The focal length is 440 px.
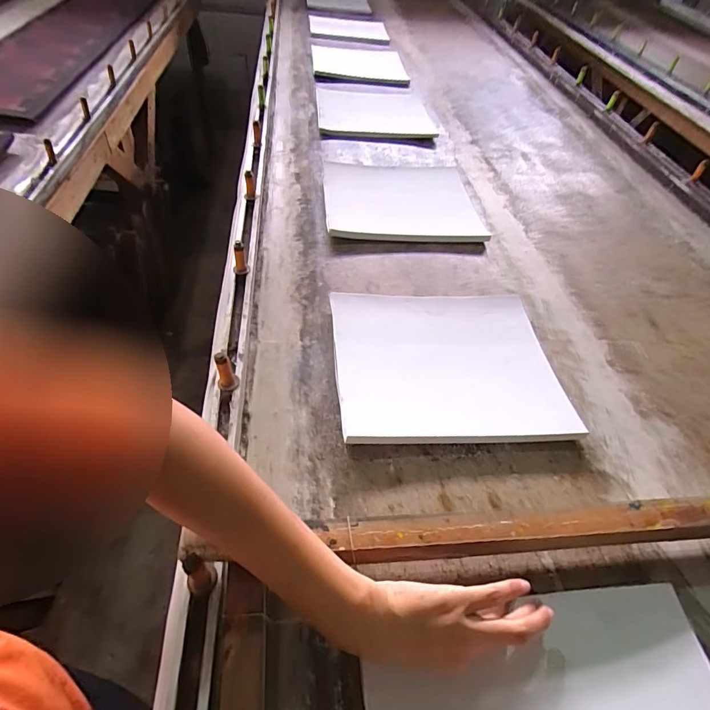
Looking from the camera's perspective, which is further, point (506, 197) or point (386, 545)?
point (506, 197)

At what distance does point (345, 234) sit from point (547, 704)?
0.62 m

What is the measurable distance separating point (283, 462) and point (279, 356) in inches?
5.73

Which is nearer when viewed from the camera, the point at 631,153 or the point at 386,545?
the point at 386,545

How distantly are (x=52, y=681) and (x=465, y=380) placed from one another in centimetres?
50.1

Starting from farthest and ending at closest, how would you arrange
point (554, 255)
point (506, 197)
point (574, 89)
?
point (574, 89) > point (506, 197) > point (554, 255)

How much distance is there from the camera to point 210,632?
0.32 m

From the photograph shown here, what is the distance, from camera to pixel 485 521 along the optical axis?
0.37 metres

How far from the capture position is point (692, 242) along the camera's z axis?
0.82 metres

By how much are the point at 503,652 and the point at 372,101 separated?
3.831 feet

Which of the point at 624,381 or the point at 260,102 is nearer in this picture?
the point at 624,381

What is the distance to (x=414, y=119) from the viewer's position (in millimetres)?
1030

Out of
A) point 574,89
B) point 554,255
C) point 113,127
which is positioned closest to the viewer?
point 554,255

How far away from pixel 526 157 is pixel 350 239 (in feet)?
1.87

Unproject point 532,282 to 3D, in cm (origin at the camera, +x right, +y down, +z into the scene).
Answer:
(27.9, -11.3, 69.0)

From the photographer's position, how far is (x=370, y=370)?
0.52m

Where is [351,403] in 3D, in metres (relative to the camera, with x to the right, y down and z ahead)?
(-0.003, 0.053, 0.479)

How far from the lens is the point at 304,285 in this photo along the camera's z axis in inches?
24.83

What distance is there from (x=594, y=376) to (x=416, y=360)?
9.37 inches

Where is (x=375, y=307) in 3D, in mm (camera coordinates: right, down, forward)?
(28, -63, 588)

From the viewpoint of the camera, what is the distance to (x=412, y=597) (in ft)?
1.01

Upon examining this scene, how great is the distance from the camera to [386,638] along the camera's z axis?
301 millimetres

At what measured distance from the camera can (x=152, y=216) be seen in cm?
149.8
